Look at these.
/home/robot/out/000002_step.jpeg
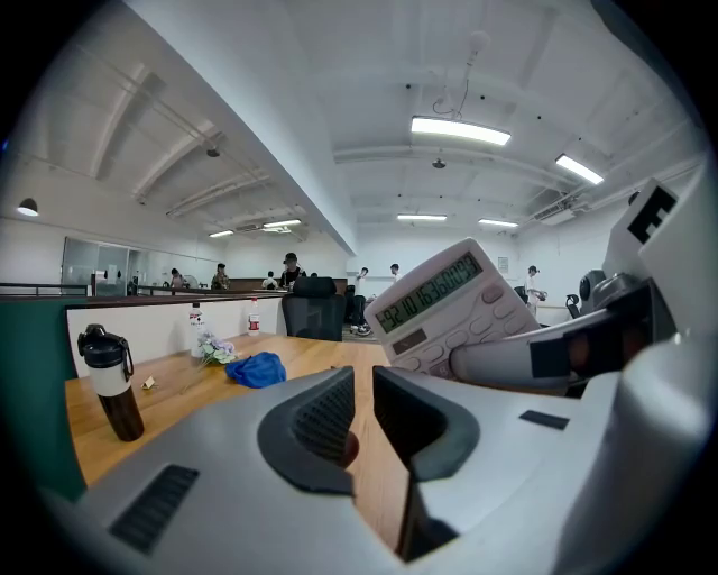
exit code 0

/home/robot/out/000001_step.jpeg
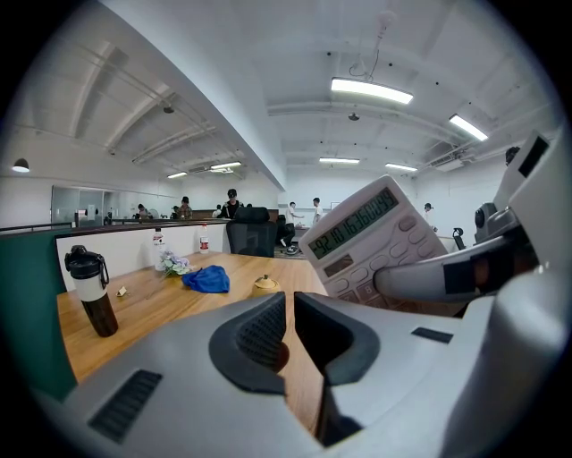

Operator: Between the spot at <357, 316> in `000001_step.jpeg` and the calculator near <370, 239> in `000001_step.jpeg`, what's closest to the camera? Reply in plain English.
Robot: The spot at <357, 316> in `000001_step.jpeg` is closest.
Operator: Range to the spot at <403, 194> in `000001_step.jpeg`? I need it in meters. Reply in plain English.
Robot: 0.10 metres.
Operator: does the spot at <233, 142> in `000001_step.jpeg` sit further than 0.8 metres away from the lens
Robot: Yep
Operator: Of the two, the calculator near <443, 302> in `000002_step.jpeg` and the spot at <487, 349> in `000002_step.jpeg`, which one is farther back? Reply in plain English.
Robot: I'd go with the calculator near <443, 302> in `000002_step.jpeg`.
